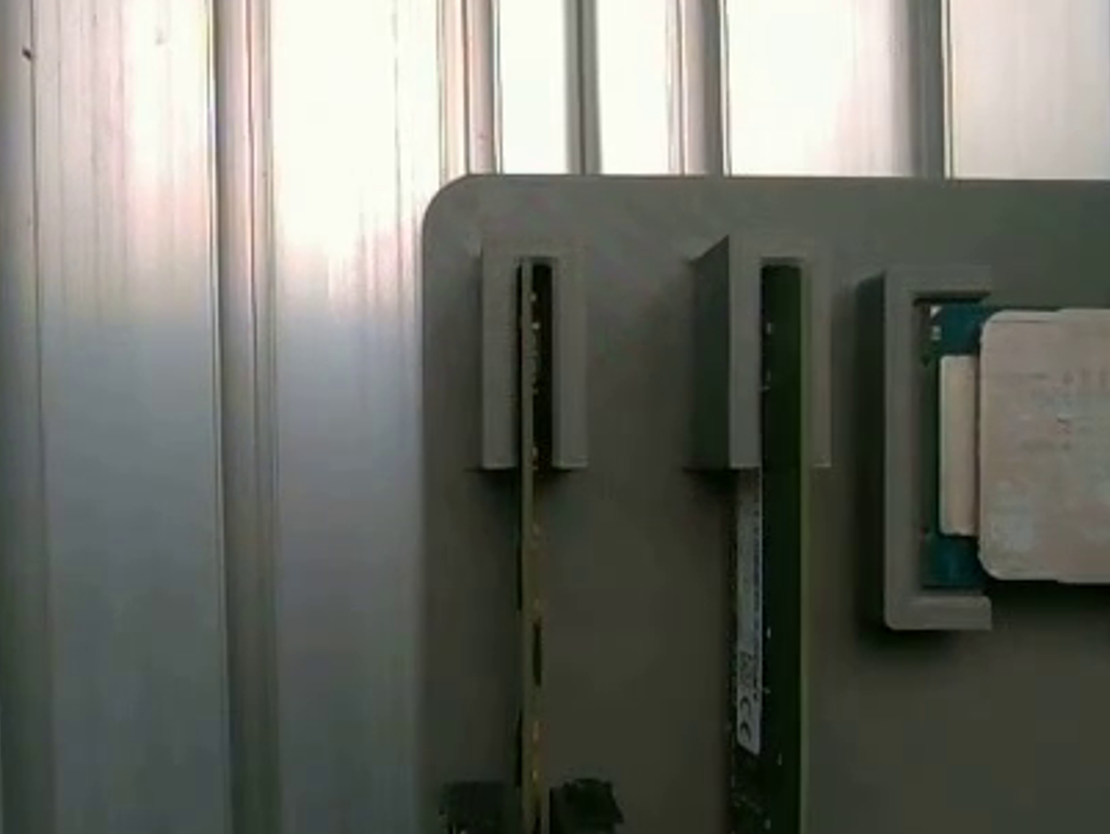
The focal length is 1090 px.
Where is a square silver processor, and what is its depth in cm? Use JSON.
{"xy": [1108, 448], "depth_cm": 17.0}
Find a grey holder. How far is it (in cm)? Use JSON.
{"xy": [641, 622], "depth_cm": 18.2}
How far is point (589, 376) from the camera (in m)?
0.183
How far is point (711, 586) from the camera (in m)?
0.182
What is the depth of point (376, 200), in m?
0.188
